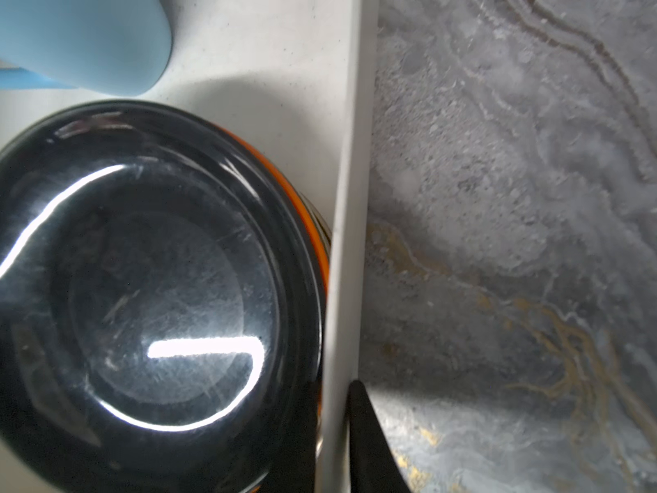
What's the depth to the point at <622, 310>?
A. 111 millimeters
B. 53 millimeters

A

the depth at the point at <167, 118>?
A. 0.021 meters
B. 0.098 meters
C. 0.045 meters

B

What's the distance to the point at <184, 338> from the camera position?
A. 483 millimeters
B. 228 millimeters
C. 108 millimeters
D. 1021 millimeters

C

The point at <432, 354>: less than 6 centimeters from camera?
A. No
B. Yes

A

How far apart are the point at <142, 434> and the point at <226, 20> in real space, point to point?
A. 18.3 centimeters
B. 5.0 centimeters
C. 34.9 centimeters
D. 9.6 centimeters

A

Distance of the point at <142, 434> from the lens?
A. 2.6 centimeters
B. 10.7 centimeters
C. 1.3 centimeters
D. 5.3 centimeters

B

